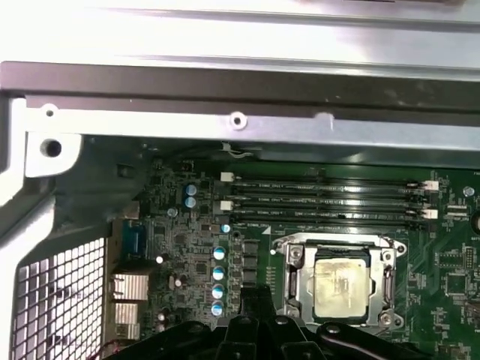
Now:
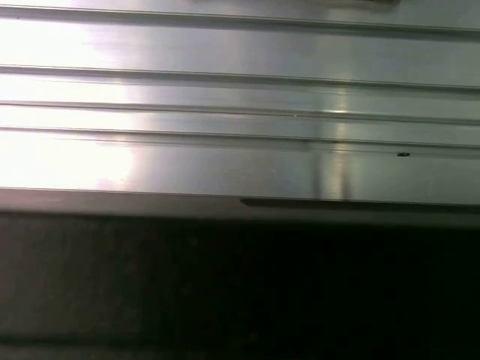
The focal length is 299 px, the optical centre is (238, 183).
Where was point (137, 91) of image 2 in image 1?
hidden
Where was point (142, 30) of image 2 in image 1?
[263, 26]
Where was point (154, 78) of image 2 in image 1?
[271, 64]
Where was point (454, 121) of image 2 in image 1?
out of view
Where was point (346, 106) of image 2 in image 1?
hidden
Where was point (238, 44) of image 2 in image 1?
[337, 38]
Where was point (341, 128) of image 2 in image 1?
hidden
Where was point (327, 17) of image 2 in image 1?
[406, 16]
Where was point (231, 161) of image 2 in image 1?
hidden
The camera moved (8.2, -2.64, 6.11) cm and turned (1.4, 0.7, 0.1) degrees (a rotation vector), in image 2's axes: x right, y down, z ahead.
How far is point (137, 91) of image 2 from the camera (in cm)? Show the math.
Same point in image 1: hidden, so can't triangulate
Depth by eye ≈ 19.9 cm
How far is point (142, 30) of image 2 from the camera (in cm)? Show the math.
Same point in image 1: (263, 26)
Lens distortion: small
Corrected for the turn = (263, 26) rotated by (-1.4, -0.7, -0.1) degrees = (259, 35)
Parallax in x = 259 - 142 = 117 px
Pixels from centre = 259 - 238 = 21 px
Depth = (focal length * move right - pixels from centre * move ahead) / parallax = (299 * 8.2 - 21 * 6.11) / 117 = (2451.8 - 128.31) / 117 = 2323.49 / 117 = 19.9 cm
